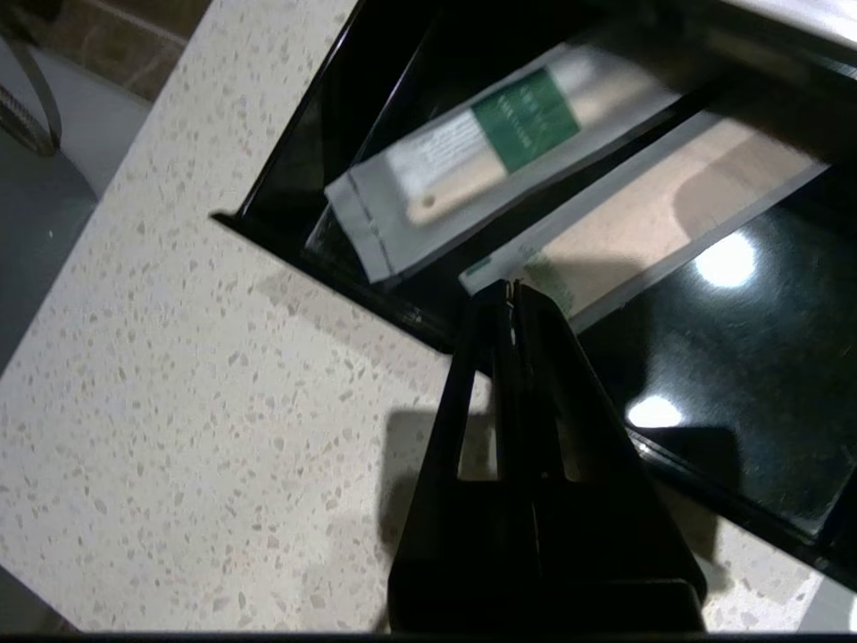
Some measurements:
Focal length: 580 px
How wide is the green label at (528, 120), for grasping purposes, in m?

It measures about 0.028 m.

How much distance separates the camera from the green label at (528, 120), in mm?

188 mm or so.

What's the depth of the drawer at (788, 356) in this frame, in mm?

About 187 mm from the camera.

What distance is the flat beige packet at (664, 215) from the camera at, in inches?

The depth is 7.2 in.

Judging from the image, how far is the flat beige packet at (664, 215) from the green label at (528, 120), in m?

Roughly 0.054 m.

